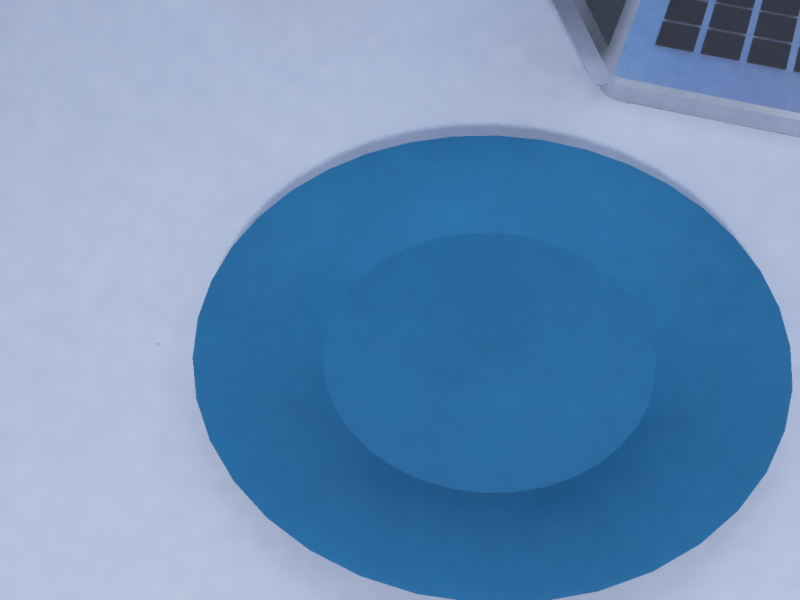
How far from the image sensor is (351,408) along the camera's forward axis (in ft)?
1.319

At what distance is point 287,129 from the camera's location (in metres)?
0.500

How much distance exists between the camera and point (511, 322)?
0.425m

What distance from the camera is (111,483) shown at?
1.278 ft

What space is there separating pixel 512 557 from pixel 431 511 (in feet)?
0.096

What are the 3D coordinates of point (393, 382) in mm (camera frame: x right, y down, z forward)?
(-2, 28, 409)

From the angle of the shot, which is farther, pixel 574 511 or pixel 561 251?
pixel 561 251

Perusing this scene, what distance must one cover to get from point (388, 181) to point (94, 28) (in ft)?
0.577

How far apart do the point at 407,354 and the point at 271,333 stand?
0.047 metres

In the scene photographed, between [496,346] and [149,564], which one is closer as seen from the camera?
[149,564]

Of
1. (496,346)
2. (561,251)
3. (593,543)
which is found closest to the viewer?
(593,543)

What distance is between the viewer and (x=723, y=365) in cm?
40.2

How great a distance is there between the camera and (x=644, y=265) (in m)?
0.435

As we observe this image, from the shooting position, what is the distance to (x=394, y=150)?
1.539 feet

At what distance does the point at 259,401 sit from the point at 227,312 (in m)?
0.039

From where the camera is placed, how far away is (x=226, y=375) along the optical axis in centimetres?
40.1

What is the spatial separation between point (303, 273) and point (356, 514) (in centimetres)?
10.2

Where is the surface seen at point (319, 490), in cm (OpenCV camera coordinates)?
(-2.5, 5.8, 37.3)

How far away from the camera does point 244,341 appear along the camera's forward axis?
1.349 feet

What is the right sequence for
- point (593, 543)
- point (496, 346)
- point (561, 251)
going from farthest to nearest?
point (561, 251), point (496, 346), point (593, 543)

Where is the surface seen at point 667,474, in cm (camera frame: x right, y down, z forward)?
(8.2, 5.4, 37.5)

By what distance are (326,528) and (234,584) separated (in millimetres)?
33
